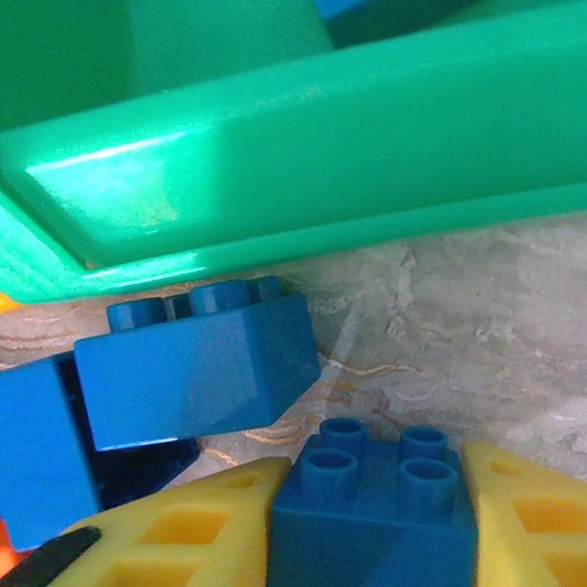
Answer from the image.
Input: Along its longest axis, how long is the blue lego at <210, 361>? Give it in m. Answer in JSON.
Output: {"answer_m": 0.042}
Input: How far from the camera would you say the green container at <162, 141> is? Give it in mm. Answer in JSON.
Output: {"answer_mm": 53}
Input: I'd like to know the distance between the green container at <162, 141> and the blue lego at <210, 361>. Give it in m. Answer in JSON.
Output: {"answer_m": 0.034}
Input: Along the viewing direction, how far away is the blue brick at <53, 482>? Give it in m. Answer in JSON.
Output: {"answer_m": 0.080}
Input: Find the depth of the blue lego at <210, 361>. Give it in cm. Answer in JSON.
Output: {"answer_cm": 7.4}
